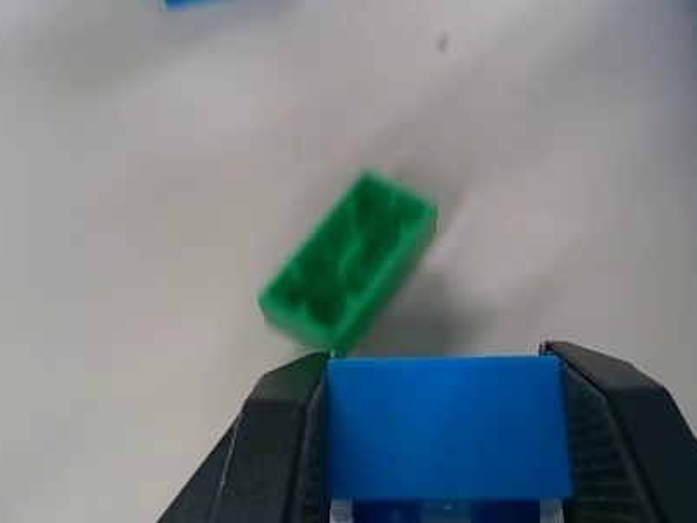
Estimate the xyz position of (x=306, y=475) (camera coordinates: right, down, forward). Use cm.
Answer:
(-0.4, 2.2, 6.9)

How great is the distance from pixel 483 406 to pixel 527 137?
0.087m

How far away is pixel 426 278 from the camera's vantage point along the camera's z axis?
0.137m

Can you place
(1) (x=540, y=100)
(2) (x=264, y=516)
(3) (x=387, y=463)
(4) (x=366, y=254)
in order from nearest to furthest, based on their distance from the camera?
(2) (x=264, y=516), (3) (x=387, y=463), (4) (x=366, y=254), (1) (x=540, y=100)

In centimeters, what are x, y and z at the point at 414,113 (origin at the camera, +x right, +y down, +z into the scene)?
(1.6, -3.5, 16.3)

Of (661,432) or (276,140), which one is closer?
(661,432)

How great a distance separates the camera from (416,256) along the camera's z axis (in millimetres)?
136

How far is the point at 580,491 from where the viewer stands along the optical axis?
0.078m

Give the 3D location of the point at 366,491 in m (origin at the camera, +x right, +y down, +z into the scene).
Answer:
(0.002, 0.029, 0.084)

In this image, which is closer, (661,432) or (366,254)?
(661,432)

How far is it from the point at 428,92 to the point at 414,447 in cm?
10.4

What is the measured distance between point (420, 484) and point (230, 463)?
2.6 centimetres

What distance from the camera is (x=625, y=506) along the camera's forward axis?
64mm

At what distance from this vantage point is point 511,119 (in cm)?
15.9

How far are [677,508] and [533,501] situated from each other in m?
0.026

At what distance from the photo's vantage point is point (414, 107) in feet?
0.537

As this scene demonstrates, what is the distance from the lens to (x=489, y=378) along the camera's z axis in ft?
0.289

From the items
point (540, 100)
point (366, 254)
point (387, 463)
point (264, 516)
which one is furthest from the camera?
point (540, 100)

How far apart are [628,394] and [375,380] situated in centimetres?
3.2

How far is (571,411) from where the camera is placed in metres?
0.083

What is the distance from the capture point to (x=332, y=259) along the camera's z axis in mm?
129

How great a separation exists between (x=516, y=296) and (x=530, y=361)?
45 mm

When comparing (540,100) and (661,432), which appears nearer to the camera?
(661,432)
